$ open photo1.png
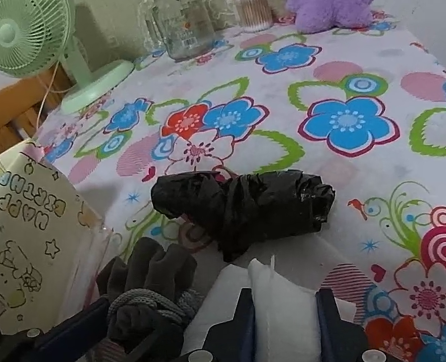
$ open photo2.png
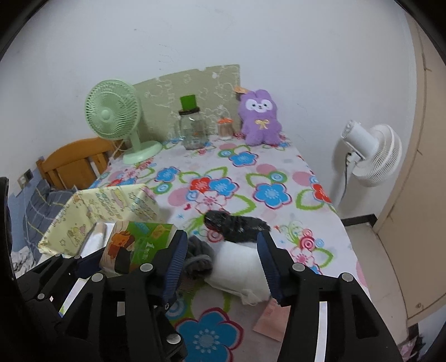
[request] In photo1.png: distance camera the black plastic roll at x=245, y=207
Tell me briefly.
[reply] I'd estimate 16.9 centimetres.
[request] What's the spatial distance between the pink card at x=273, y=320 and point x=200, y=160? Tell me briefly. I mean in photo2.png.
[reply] About 45.2 centimetres.
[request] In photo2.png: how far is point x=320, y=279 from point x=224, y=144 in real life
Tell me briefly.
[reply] I'd say 55.8 centimetres.
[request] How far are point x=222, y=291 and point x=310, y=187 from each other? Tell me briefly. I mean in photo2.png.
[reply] Just about 29.0 centimetres.
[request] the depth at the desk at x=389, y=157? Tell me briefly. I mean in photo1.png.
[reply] It's 19.6 centimetres away.
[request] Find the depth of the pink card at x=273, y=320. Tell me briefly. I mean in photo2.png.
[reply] The depth is 16.1 centimetres.
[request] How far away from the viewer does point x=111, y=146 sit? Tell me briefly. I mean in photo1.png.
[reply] Depth: 35.7 centimetres.
